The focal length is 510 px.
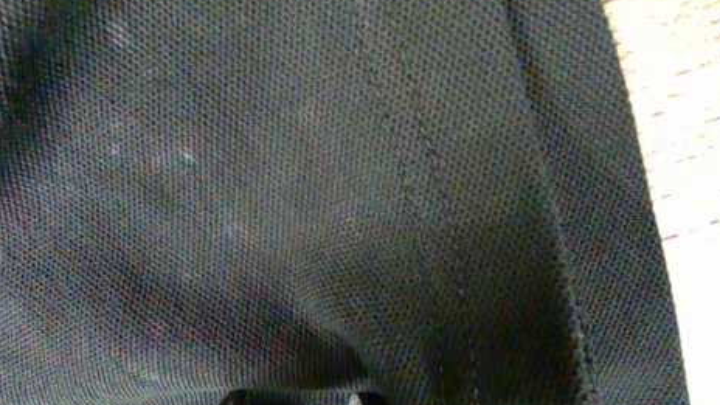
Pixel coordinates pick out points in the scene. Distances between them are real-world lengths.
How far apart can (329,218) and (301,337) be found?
0.072 ft

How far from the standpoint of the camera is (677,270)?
3.44 inches

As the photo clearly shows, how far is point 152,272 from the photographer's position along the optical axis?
0.08 meters

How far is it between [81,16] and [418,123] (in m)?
0.05

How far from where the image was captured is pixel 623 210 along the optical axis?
8.0cm

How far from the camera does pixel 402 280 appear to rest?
3.17 inches

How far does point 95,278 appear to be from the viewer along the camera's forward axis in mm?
81

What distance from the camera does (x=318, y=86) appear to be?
0.239ft

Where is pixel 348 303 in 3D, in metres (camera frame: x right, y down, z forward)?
(-0.002, 0.017, 0.082)

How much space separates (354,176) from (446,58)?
0.02 metres

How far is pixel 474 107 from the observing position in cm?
7.3

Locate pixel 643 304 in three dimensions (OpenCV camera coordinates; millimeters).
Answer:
(45, 17, 84)

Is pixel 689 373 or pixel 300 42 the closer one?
pixel 300 42

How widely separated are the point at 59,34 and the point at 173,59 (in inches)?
0.66

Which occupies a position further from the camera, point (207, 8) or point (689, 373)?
point (689, 373)

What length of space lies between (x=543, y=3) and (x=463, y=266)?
0.126 feet

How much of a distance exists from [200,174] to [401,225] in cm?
3.2

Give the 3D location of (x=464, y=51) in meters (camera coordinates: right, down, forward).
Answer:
(0.014, -0.020, 0.071)

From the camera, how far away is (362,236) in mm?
79

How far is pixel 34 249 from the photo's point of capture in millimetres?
79
